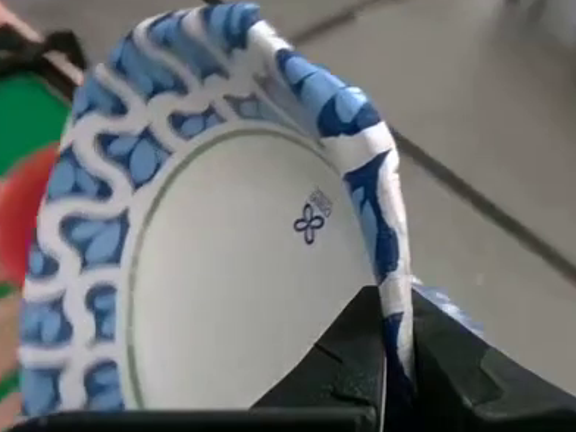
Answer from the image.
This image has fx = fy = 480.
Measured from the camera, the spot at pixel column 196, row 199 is 173 mm away.
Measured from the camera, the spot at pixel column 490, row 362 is 67 mm away.
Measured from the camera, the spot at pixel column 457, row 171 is 1858 mm away.
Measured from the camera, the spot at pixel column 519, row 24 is 2537 mm away.
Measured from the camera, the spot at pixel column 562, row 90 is 2237 mm away.
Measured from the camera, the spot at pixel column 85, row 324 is 175 mm away.
